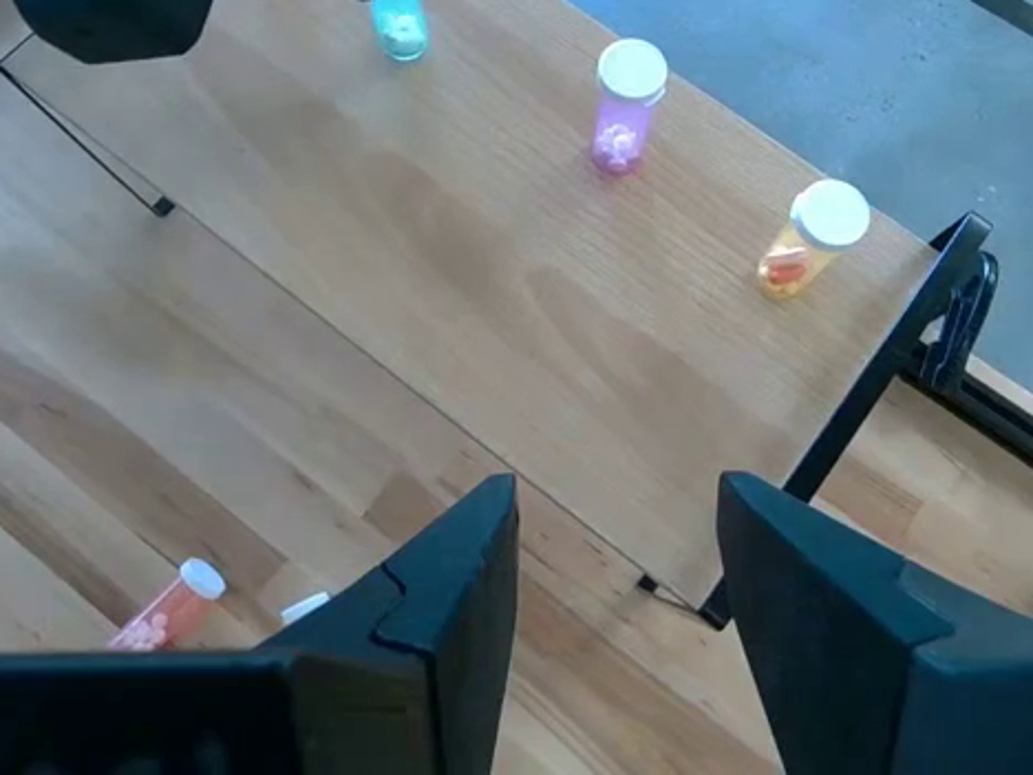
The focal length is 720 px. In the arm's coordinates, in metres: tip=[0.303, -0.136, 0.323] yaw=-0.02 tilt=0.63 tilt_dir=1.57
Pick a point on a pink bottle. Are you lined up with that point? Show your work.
Pink bottle: pixel (627, 107)
Spot straight below the gripper: (585, 558)
Gap right in the picture ~ 0.013 m
Gap up in the picture ~ 0.165 m
Picture right, in the arm's axes = (cos(yaw), sin(yaw)) = (cos(-0.02), sin(-0.02)) = (1.000, -0.020)
Picture up, in the arm's axes = (-sin(yaw), cos(yaw)) = (0.020, 1.000)
Move = gap right * picture right + gap up * picture up = 0.013 * (1.000, -0.020) + 0.165 * (0.020, 1.000) = (0.016, 0.165) m
Target = tip + move = (0.303, -0.136) + (0.016, 0.165) = (0.319, 0.029) m
Length of the move = sqrt(0.016**2 + 0.165**2) = 0.166 m
Lined up (within 0.02 m)? 0.166 >= 0.02, so no
